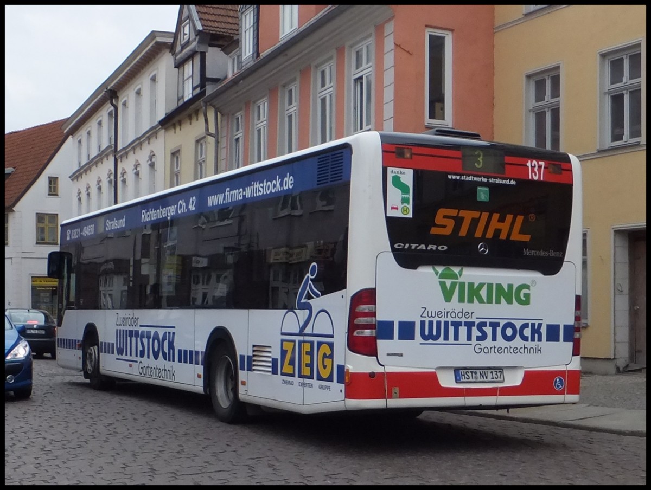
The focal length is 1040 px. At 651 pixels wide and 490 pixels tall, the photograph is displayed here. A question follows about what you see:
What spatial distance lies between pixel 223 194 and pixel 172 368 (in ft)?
8.99

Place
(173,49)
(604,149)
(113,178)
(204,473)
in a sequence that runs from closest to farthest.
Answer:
(204,473) → (604,149) → (173,49) → (113,178)

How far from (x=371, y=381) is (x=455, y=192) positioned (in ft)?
6.52

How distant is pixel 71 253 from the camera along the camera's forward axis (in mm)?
19125

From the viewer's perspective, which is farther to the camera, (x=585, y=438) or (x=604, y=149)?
(x=604, y=149)

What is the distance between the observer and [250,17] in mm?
31266

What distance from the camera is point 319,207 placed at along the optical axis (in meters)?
10.3

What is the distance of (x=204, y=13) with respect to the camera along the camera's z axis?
36594 millimetres

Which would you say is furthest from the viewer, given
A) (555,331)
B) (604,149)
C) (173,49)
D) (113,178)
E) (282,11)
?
(113,178)

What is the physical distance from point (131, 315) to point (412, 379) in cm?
720

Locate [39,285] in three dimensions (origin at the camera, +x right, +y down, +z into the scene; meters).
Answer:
(-16.61, 2.38, 60.59)

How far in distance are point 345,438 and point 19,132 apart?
63.5 metres

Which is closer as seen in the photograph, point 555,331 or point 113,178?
point 555,331

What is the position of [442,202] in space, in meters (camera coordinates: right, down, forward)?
(1.11, -0.40, 9.88)

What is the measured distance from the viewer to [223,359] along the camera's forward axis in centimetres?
1256

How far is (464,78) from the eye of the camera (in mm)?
22359

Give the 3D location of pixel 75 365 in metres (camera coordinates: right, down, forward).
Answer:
(-4.50, 2.17, 18.77)

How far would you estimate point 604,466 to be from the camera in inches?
357

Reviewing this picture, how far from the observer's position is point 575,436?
11492 millimetres

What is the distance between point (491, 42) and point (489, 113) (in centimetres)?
158

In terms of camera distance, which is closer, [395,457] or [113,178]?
[395,457]

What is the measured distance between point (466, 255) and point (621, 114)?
1037 cm

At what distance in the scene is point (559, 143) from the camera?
20.6 metres
